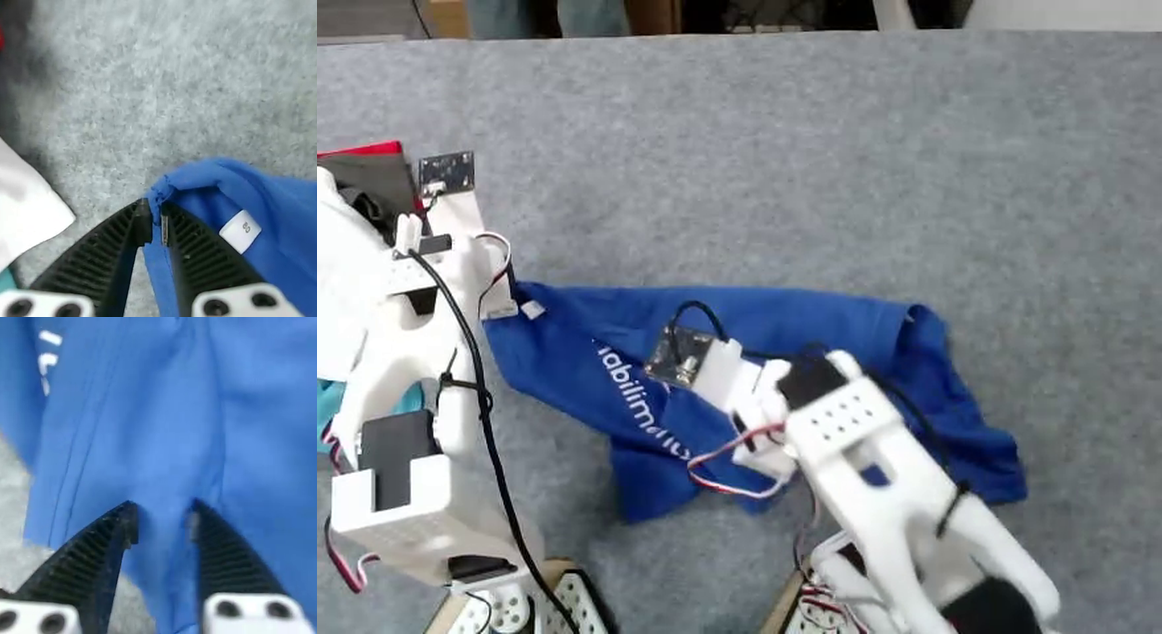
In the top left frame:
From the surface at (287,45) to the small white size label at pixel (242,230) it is 3 in.
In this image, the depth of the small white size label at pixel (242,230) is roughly 5 in.
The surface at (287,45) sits 5 in from the camera.
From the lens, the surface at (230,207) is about 5 in away.
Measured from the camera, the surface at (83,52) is 5 in away.
